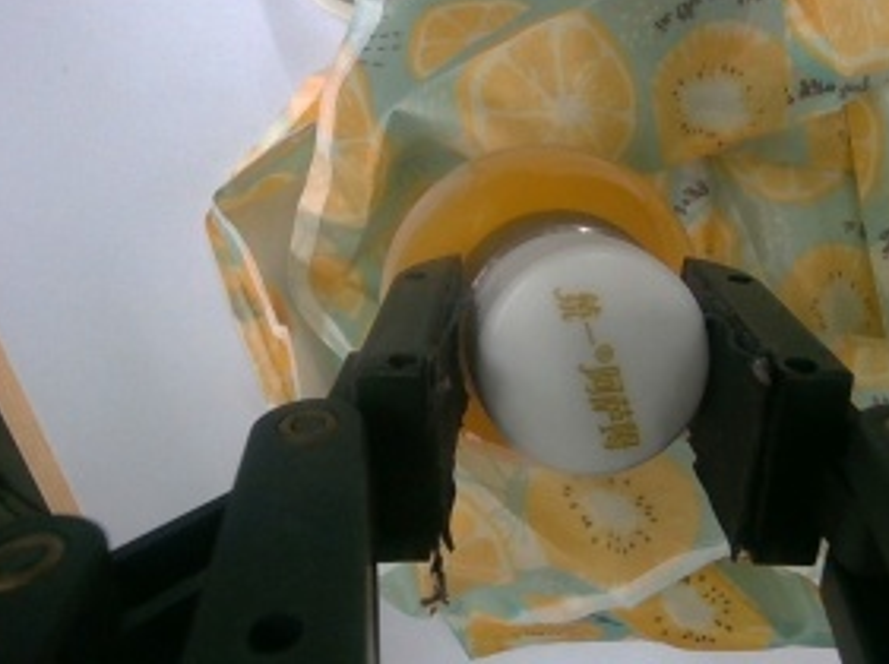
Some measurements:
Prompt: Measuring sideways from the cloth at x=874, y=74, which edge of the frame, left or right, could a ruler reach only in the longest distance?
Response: left

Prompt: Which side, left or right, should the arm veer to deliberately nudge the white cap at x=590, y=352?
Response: right

